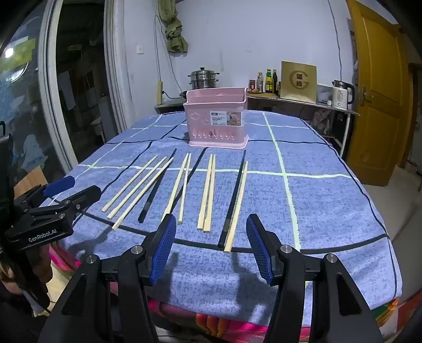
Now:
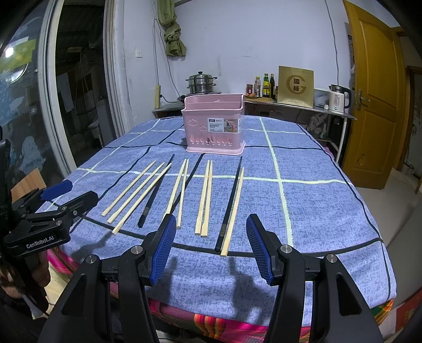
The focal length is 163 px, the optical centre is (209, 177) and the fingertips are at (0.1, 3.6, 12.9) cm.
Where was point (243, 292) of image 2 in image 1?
[248, 291]
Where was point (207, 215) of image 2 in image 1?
[210, 209]
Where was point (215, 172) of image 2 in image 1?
[218, 165]
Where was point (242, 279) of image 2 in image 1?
[247, 277]
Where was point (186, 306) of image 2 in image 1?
[187, 306]
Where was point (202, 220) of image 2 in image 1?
[205, 214]
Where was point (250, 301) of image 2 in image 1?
[256, 301]
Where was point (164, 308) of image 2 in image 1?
[165, 307]
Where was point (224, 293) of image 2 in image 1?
[228, 292]
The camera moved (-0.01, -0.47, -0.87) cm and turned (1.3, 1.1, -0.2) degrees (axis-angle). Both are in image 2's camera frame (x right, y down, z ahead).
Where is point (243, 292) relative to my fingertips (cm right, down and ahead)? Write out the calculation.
Match in image 1: (248, 291)
Lens distortion: too large to triangulate
Estimated depth ≈ 11.7 cm
Right of the camera ≈ 3.0 cm
Down from the camera ≈ 10.4 cm
From the fingertips = (right, down, depth) - fingertips = (3.0, 10.4, 11.7) - (0.1, 3.6, 12.9) = (2.9, 6.8, -1.2) cm
Would the fingertips close on that exact spot? no
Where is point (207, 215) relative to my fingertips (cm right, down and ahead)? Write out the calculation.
Match in image 1: (210, 209)
Lens distortion: small
Without the rotation = (210, 209) rotated by (-1.3, -1.1, 0.2) degrees = (207, 213)
Parallax in y = 213 - 215 = -2 px, too small to triangulate
Estimated depth ≈ 22.4 cm
Right of the camera ≈ -0.3 cm
Down from the camera ≈ 5.4 cm
From the fingertips = (right, down, depth) - fingertips = (-0.3, 5.4, 22.4) - (0.1, 3.6, 12.9) = (-0.4, 1.8, 9.5) cm
Would the fingertips close on that exact spot? no
